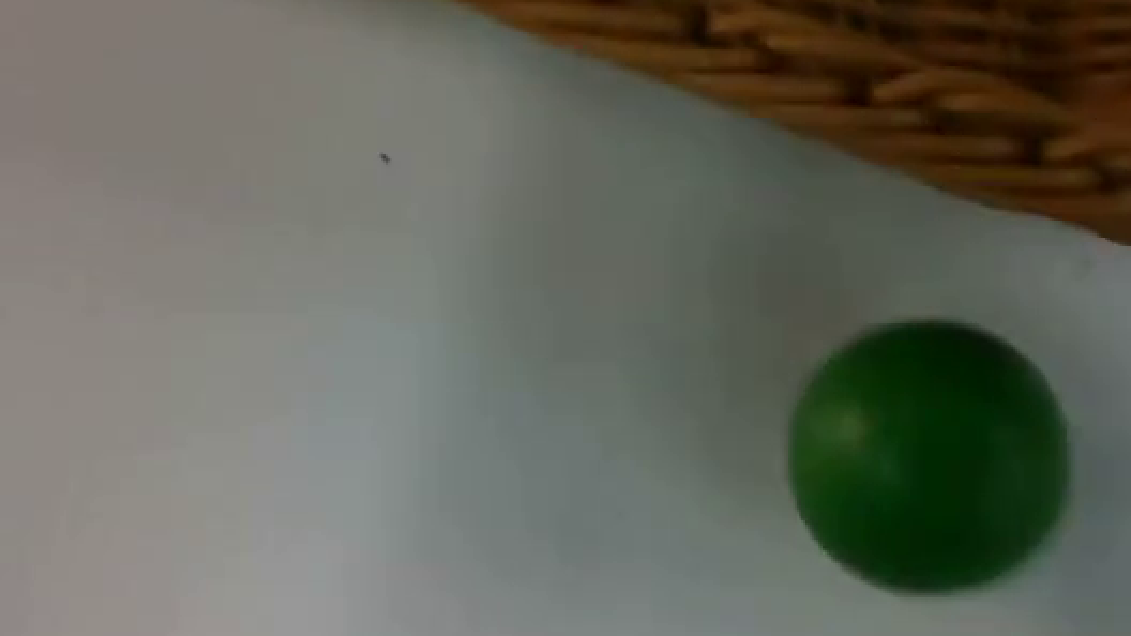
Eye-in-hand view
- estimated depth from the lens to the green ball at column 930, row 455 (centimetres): 19.5
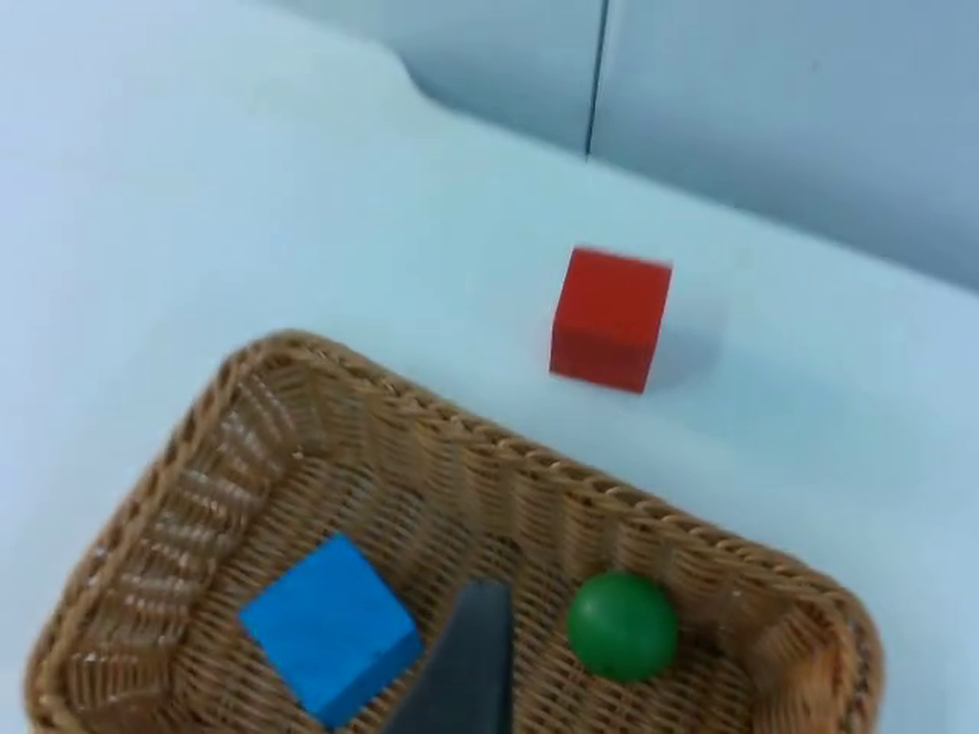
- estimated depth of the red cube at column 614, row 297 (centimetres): 43.7
